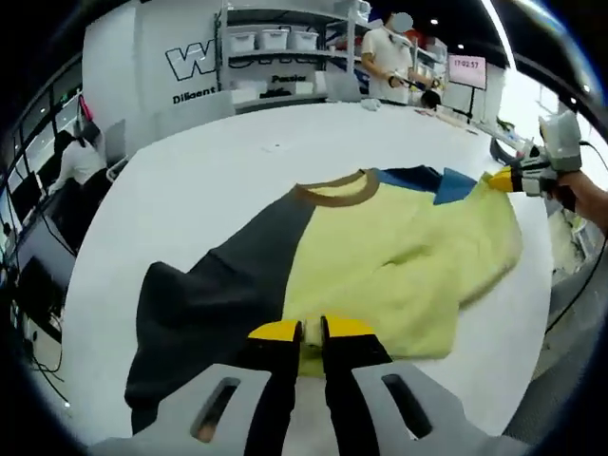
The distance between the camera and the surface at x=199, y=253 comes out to 19.4 centimetres.
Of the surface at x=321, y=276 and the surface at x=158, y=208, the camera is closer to the surface at x=321, y=276.
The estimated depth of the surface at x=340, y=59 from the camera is 222.3 centimetres.
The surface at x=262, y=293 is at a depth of 15.5 centimetres.
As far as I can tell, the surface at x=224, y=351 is 11.7 centimetres from the camera.
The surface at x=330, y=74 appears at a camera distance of 181.6 centimetres.
